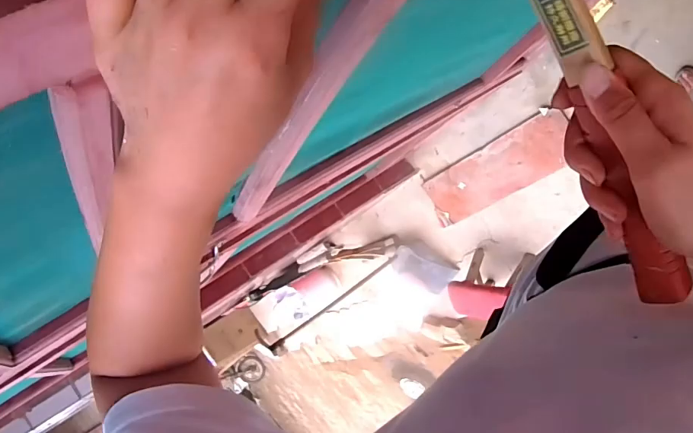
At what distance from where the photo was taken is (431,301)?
213.2 centimetres

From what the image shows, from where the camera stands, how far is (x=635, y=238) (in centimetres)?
20.9

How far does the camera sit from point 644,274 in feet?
0.70

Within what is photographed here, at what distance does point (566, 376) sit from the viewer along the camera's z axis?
0.21 m

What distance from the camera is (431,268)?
2.11 meters

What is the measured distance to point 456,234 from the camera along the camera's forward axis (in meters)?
1.92

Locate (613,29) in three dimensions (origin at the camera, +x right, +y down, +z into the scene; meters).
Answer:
(0.723, -0.503, 1.047)

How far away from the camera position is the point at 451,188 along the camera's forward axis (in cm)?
181.3

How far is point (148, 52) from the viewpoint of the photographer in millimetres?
143

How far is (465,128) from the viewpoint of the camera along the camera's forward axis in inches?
63.96

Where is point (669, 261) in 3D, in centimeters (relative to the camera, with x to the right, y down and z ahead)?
(16.4, 2.8, 19.9)

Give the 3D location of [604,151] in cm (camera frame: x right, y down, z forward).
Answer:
(12.5, -3.0, 20.1)
